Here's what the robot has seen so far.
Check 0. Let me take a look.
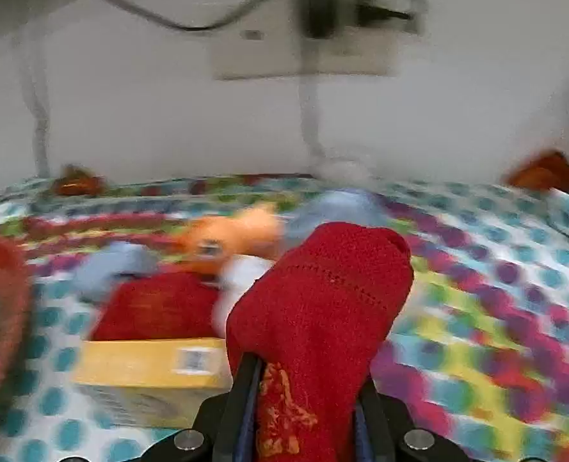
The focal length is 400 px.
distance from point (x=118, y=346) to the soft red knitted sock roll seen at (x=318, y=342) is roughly 0.147 metres
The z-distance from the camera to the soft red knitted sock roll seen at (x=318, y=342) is 0.095 metres.
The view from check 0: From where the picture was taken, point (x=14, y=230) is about 0.402 metres away.
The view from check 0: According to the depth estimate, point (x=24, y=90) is 0.420 metres from the camera.
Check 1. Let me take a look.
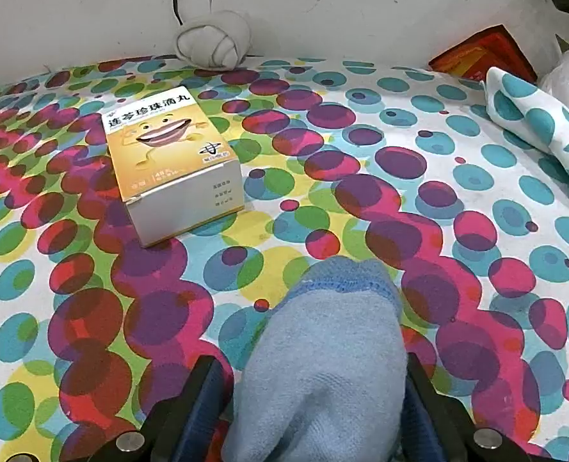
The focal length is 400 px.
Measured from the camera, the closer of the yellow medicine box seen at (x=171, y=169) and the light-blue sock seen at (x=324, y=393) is the light-blue sock.
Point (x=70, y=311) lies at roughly 0.144 metres from the camera.
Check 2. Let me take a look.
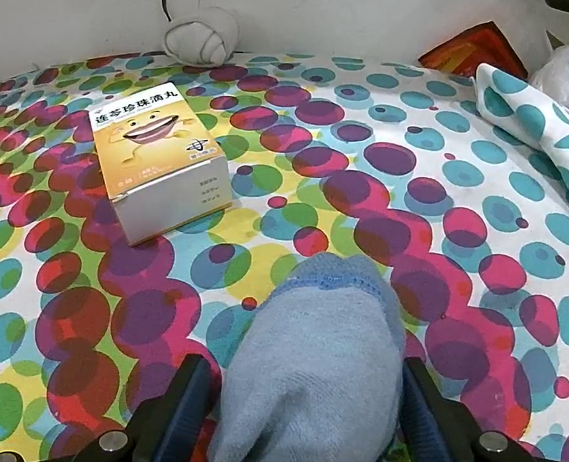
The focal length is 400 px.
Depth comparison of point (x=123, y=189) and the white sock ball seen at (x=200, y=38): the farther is the white sock ball seen at (x=200, y=38).
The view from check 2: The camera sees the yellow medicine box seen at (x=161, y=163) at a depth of 0.155 metres.
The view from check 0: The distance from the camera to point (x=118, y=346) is 0.197 metres.
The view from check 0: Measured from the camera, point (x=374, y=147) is 0.394 metres away.
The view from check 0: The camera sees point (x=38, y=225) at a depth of 0.416 metres.
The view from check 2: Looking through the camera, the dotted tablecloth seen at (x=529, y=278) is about 0.147 metres away.
